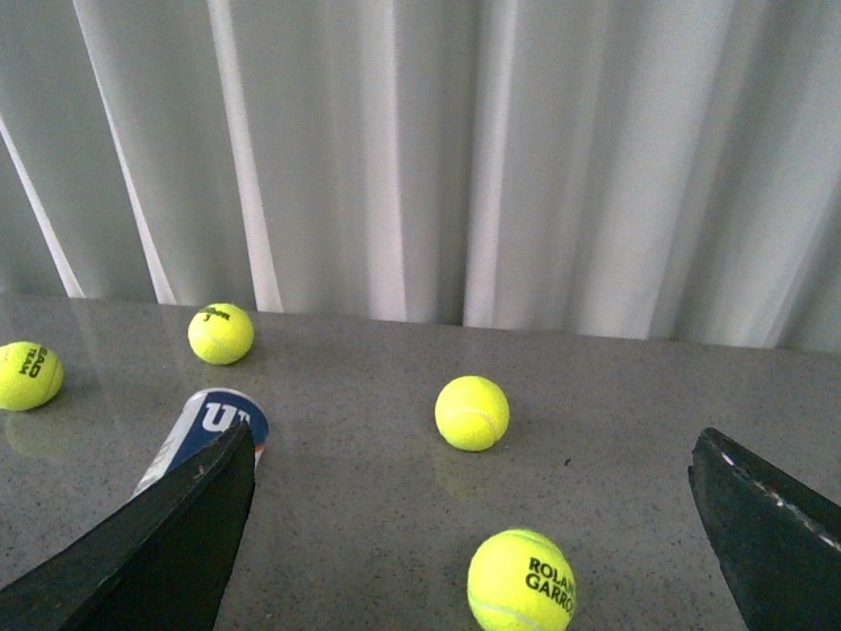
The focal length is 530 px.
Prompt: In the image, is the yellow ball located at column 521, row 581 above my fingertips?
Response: no

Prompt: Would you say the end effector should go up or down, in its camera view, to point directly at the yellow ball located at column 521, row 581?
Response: down

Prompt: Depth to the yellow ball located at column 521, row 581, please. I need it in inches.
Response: 12.0

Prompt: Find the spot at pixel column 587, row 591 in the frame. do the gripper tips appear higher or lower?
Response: higher

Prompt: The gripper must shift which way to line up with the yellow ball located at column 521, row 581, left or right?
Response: right

